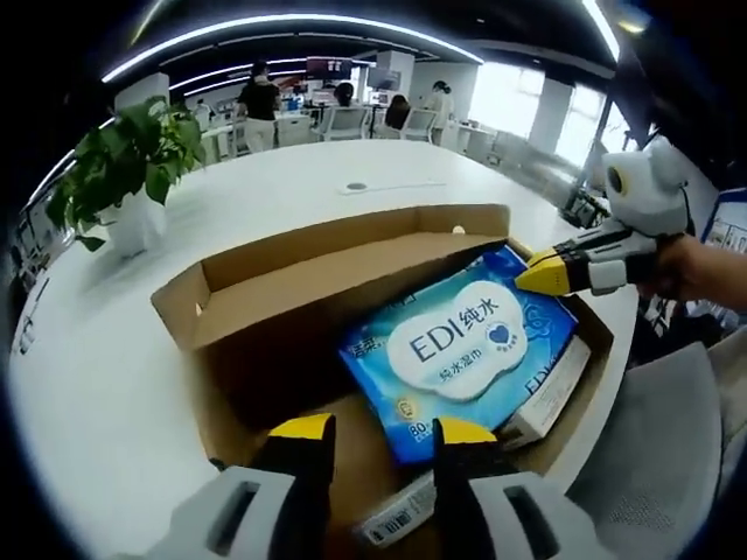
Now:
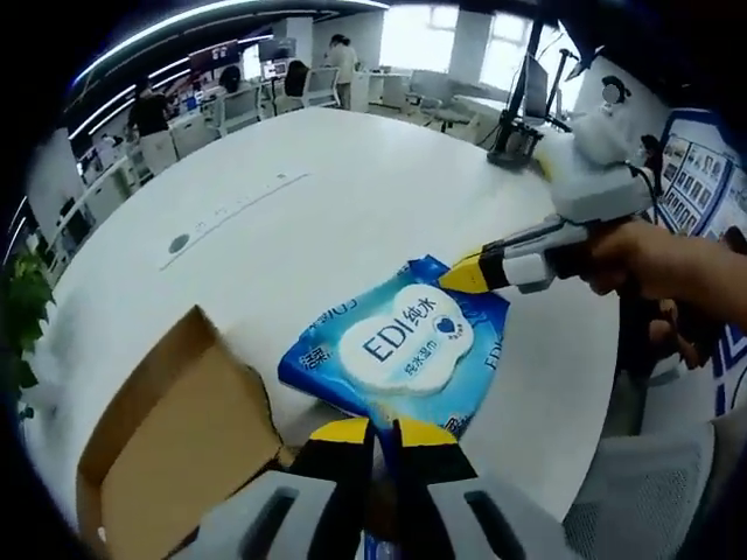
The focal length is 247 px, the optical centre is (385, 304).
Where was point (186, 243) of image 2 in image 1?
[364, 188]
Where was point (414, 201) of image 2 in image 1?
[516, 219]
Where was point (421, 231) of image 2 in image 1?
[521, 233]
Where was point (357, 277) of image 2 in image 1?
hidden
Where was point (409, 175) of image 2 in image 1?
[510, 206]
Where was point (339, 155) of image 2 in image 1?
[464, 181]
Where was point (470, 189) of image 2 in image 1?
[547, 225]
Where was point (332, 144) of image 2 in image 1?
[456, 173]
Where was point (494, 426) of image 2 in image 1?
hidden
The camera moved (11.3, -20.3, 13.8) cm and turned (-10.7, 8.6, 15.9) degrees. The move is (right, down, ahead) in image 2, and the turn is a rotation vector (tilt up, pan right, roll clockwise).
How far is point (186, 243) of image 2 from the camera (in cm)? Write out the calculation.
Match in image 1: (364, 188)
Lens distortion: too large to triangulate
Estimated depth ≈ 27.4 cm
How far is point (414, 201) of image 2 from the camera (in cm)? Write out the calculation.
Match in image 1: (516, 219)
Lens distortion: too large to triangulate
Estimated depth ≈ 34.0 cm
